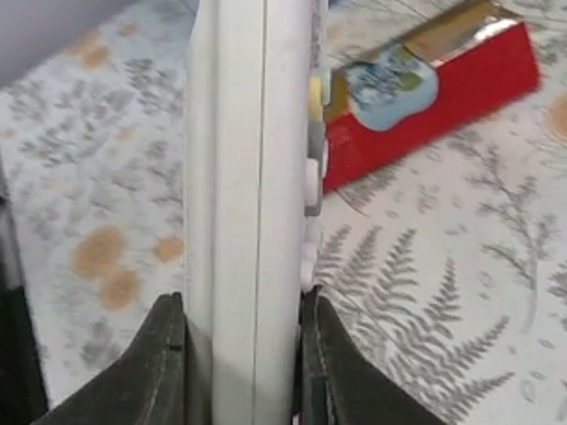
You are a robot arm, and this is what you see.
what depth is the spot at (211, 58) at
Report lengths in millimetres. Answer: ~108 millimetres
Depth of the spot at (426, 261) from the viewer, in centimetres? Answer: ~37.6 centimetres
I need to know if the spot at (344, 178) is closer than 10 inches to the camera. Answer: nope
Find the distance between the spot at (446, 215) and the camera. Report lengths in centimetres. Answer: ~38.8 centimetres
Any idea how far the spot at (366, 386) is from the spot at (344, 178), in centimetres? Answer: ~32.7 centimetres
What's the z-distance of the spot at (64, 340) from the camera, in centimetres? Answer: ~43.9 centimetres
